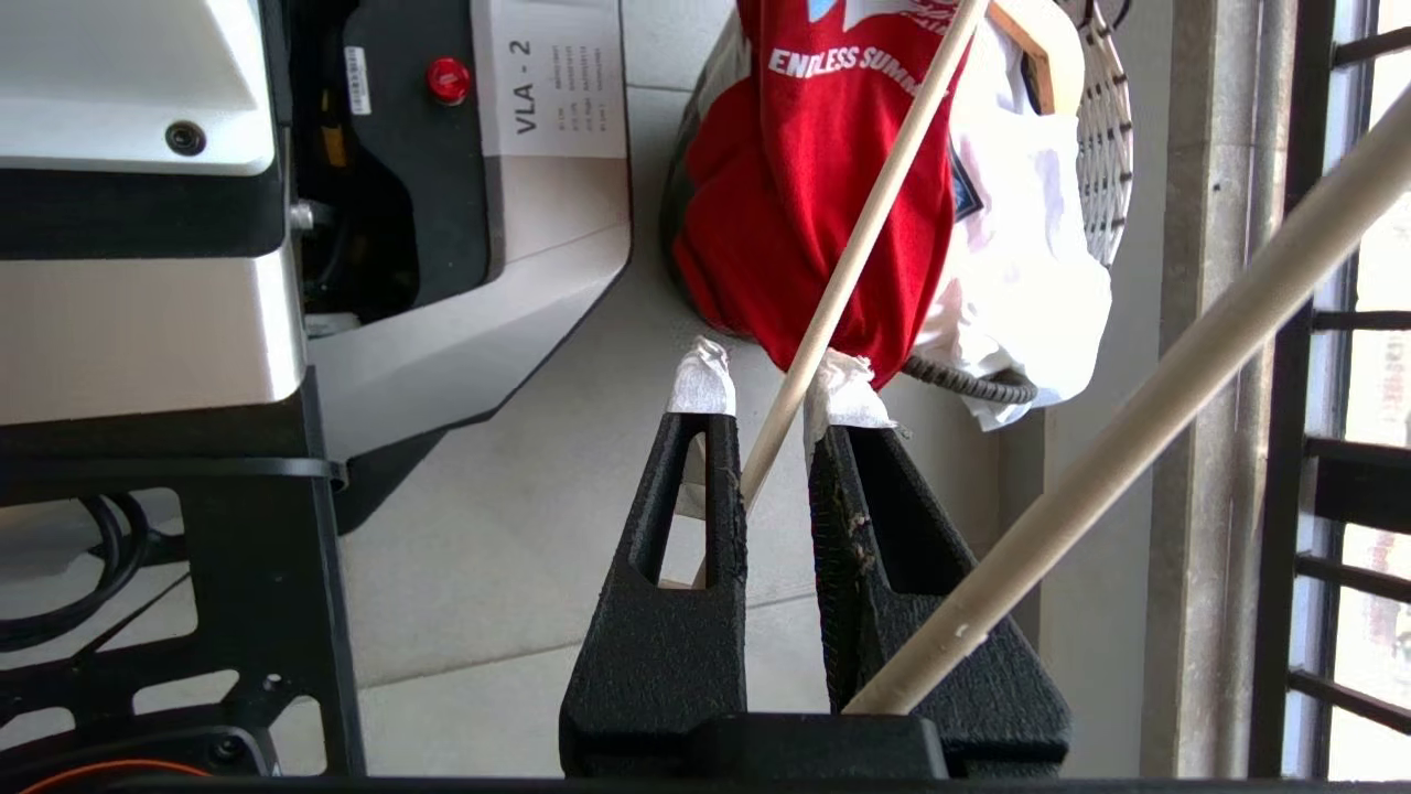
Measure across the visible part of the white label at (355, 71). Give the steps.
Physical span ≈ 4.2 cm
Edge pixels: (353, 47), (361, 114)
Span in the image = √((361 − 353)² + (114 − 47)²) = 67 px
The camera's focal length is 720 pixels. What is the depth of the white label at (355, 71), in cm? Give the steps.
Distance = focal length × physical span / span in the image = 720 × 4.2 / 67 = 45.1 cm
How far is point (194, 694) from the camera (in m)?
0.260
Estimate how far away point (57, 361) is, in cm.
22.9
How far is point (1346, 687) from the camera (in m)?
0.712
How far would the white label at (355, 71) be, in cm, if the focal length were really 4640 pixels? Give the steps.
Distance = focal length × physical span / span in the image = 4640 × 4.2 / 67 = 290.9 cm
